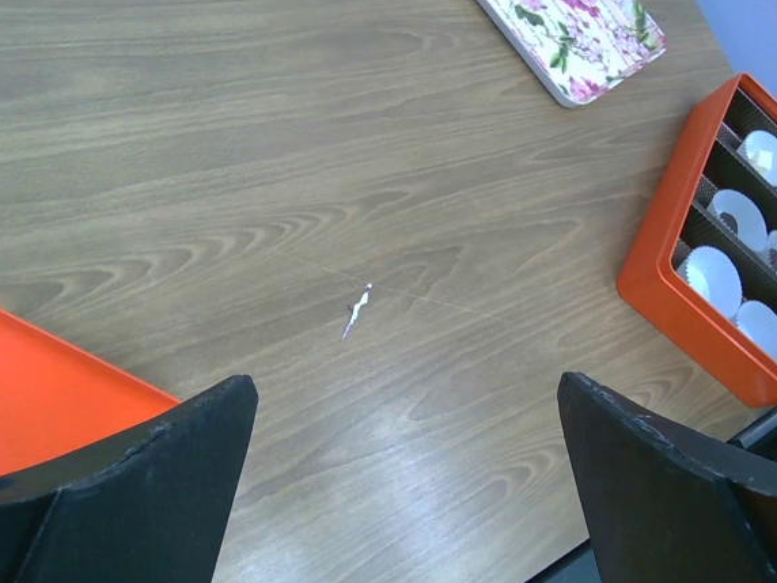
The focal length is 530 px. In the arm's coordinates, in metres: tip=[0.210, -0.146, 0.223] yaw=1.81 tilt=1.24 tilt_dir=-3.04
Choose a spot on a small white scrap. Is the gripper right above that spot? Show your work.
Small white scrap: pixel (366, 298)
Going straight down, the gripper lands at: (284, 453)
Error right in the image ≈ 0.051 m
Error up in the image ≈ 0.113 m
Image right, in the arm's axes = (cos(yaw), sin(yaw)) = (cos(1.81), sin(1.81)) = (-0.237, 0.972)
Image up, in the arm's axes = (-sin(yaw), cos(yaw)) = (-0.972, -0.237)
Move = error right × image right + error up × image up = 0.051 × (-0.237, 0.972) + 0.113 × (-0.972, -0.237) = (-0.122, 0.023) m
Goal = tip + move = (0.210, -0.146) + (-0.122, 0.023) = (0.088, -0.123) m
Length of the move = √((-0.122)² + 0.023²) = 0.124 m
Lined up (within 0.02 m)? 0.124 ≥ 0.02, so no
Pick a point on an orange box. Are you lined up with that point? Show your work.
Orange box: pixel (643, 275)
Going straight down, the gripper lands at: (284, 453)
Error right in the image ≈ 0.296 m
Error up in the image ≈ 0.157 m
Image right, in the arm's axes = (cos(yaw), sin(yaw)) = (cos(1.81), sin(1.81)) = (-0.237, 0.972)
Image up, in the arm's axes = (-sin(yaw), cos(yaw)) = (-0.972, -0.237)
Move = error right × image right + error up × image up = 0.296 × (-0.237, 0.972) + 0.157 × (-0.972, -0.237) = (-0.223, 0.251) m
Goal = tip + move = (0.210, -0.146) + (-0.223, 0.251) = (-0.013, 0.105) m
Length of the move = √((-0.223)² + 0.251²) = 0.336 m
Lined up (within 0.02 m)? 0.336 ≥ 0.02, so no
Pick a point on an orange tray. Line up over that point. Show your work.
Orange tray: pixel (48, 400)
Going straight down, the gripper lands at: (284, 453)
Error right in the image ≈ -0.134 m
Error up in the image ≈ 0.024 m
Image right, in the arm's axes = (cos(yaw), sin(yaw)) = (cos(1.81), sin(1.81)) = (-0.237, 0.972)
Image up, in the arm's axes = (-sin(yaw), cos(yaw)) = (-0.972, -0.237)
Move = error right × image right + error up × image up = -0.134 × (-0.237, 0.972) + 0.024 × (-0.972, -0.237) = (0.008, -0.136) m
Goal = tip + move = (0.210, -0.146) + (0.008, -0.136) = (0.218, -0.282) m
Length of the move = √(0.008² + (-0.136)²) = 0.136 m
Lined up to begin with (within 0.02 m)? 0.136 ≥ 0.02, so no
